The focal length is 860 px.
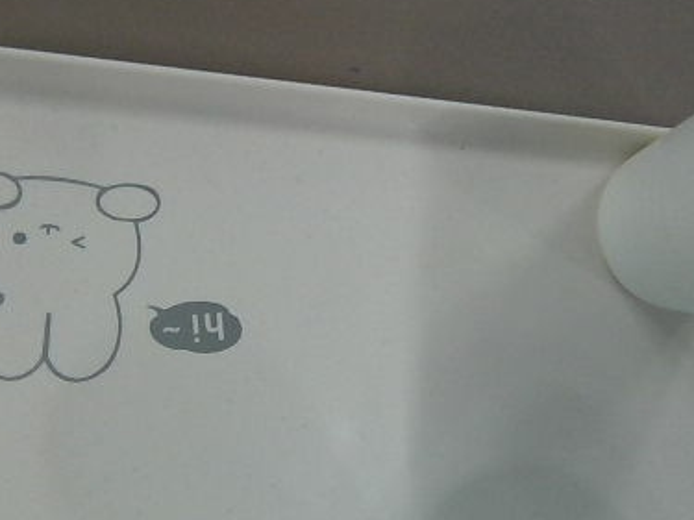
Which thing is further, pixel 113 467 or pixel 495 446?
pixel 495 446

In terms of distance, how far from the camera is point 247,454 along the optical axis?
0.268 m

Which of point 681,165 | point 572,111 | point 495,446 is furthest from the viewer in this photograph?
point 572,111

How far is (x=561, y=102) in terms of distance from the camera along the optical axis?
310 millimetres

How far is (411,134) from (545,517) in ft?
0.445

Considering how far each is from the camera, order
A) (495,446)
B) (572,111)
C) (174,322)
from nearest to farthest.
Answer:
(174,322), (495,446), (572,111)

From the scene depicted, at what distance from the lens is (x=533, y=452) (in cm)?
29.0

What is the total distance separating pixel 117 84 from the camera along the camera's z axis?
0.265 metres

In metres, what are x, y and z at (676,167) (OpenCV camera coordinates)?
(0.094, -0.027, 0.249)

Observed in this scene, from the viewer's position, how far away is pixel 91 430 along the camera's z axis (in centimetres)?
25.7

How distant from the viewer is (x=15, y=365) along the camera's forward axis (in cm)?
25.3

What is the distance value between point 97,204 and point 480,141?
0.423ft

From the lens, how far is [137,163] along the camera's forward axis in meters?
0.269

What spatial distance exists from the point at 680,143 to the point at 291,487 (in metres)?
0.157

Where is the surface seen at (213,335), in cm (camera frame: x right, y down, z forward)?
(-4.2, 2.4, 26.9)

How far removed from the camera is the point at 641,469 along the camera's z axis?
0.981 ft

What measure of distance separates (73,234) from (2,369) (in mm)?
45

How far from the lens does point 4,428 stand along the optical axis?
251mm

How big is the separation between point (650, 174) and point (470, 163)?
5.9 cm

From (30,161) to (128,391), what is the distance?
0.250 feet

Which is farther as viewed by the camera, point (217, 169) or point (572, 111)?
point (572, 111)

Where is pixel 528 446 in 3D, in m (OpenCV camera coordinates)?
(0.061, 0.063, 0.290)

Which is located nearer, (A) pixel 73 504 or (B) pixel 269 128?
(A) pixel 73 504
